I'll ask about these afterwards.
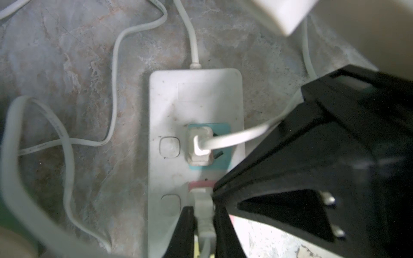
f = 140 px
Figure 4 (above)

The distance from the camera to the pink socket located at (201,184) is 11.5cm.
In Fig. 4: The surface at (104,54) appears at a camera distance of 14.9cm.
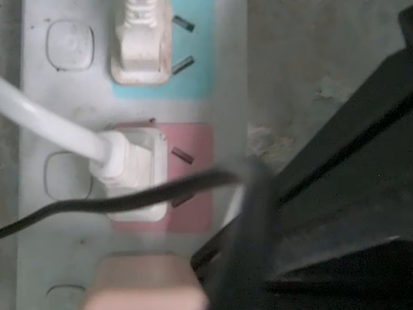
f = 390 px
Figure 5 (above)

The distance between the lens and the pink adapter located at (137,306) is 6.8cm.
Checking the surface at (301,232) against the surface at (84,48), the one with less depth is the surface at (301,232).
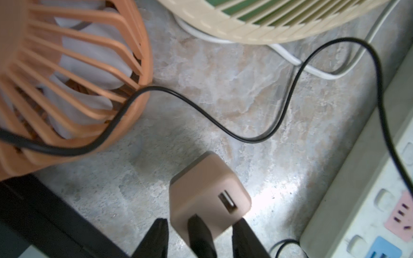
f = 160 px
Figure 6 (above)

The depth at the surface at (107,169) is 12.2cm.
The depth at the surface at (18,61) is 5.9cm.
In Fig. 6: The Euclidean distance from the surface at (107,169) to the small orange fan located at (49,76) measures 7.2cm.
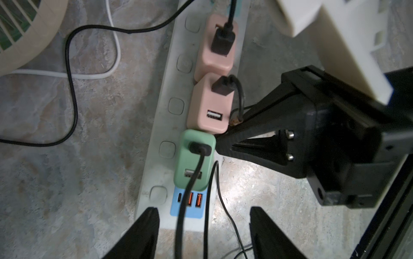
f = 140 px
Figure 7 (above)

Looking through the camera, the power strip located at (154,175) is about 14.1cm away.
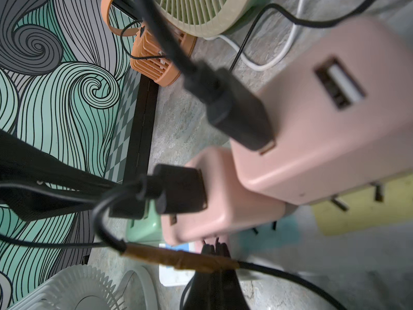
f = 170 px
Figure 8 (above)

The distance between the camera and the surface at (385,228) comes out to 6.1cm.
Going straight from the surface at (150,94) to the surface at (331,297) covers 37.0cm.
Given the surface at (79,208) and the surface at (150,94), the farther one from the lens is the surface at (150,94).
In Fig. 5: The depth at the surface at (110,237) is 12.5cm.
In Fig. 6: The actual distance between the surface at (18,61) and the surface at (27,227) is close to 8.7cm.
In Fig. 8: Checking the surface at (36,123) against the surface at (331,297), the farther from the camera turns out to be the surface at (36,123).
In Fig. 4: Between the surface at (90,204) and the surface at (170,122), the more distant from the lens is the surface at (90,204).
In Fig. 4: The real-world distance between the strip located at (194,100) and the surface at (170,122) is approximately 2.6cm.
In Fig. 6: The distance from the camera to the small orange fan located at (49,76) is 7.3cm.
